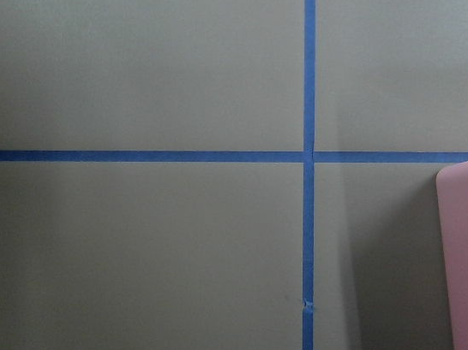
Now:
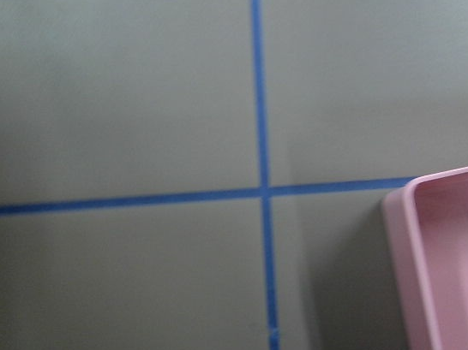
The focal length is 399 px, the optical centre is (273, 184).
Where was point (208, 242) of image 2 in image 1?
[244, 206]
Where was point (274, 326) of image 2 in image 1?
[309, 300]
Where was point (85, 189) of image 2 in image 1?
[114, 140]
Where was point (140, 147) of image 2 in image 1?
[176, 98]
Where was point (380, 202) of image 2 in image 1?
[434, 176]
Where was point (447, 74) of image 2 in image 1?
out of view
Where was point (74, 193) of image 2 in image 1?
[102, 144]
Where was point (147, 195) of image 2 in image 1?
[181, 151]
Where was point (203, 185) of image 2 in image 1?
[243, 144]
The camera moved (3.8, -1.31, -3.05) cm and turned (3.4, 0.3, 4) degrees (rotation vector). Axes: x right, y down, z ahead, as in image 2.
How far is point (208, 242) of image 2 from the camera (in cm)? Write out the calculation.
In image 1: (244, 206)
Lens distortion: small
Without the rotation = (244, 206) rotated by (-3.4, -0.3, -4) degrees = (244, 232)
Shift in x = 244 - 208 = 36 px
Pixels from centre = 244 - 273 = -29 px
Depth = (focal length * move right - pixels from centre * move ahead) / shift = (399 * 3.8 - (-29) * (-3.05)) / 36 = (1516.2 - 88.45) / 36 = 1427.75 / 36 = 39.7 cm
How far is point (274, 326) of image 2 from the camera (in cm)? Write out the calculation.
In image 1: (309, 300)
Lens distortion: small
Without the rotation = (309, 300) rotated by (-3.4, -0.3, -4) degrees = (317, 323)
Shift in x = 317 - 274 = 43 px
Pixels from centre = 317 - 273 = 44 px
Depth = (focal length * move right - pixels from centre * move ahead) / shift = (399 * 3.8 - 44 * (-3.05)) / 43 = (1516.2 - (-134.2)) / 43 = 1650.4 / 43 = 38.4 cm
